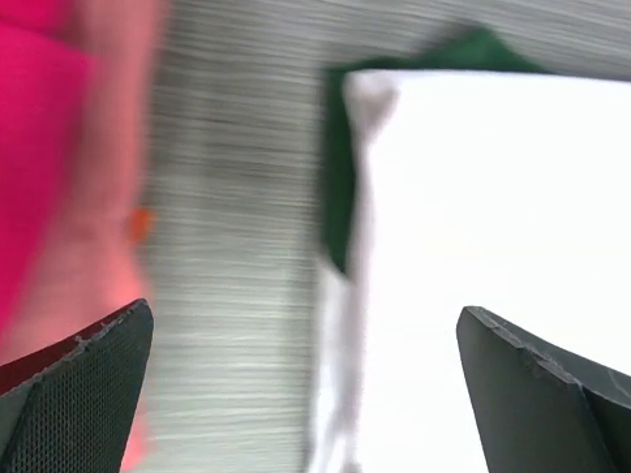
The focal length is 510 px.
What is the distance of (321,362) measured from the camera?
233 millimetres

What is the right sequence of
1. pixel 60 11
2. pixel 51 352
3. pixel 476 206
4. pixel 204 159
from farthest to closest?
pixel 476 206, pixel 204 159, pixel 60 11, pixel 51 352

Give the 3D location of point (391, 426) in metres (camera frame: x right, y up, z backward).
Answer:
(0.038, -0.095, -0.251)

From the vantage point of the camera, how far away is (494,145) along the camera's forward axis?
221 millimetres

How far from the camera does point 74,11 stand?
0.127 m

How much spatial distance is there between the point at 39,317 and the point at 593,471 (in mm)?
147

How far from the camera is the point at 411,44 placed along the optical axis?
0.662 ft

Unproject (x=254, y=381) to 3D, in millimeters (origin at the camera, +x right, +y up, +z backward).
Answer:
(-27, -65, -228)

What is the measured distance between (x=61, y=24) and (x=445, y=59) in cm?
14.1

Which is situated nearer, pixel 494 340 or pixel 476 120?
pixel 494 340

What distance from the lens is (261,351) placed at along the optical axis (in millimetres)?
225

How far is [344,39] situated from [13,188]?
0.127 metres

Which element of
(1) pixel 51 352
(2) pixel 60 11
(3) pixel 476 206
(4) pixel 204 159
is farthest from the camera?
(3) pixel 476 206

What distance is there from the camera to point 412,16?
0.199 metres

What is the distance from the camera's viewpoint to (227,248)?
0.209 metres

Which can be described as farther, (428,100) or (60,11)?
(428,100)

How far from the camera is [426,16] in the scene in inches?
7.87

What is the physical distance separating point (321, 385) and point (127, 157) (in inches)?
5.30

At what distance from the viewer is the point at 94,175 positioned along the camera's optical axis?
6.08 inches

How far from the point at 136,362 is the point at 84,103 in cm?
7.1

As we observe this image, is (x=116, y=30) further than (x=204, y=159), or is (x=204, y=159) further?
(x=204, y=159)

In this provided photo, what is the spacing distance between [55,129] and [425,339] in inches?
7.03

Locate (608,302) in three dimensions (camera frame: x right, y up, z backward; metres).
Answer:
(0.150, -0.034, -0.257)
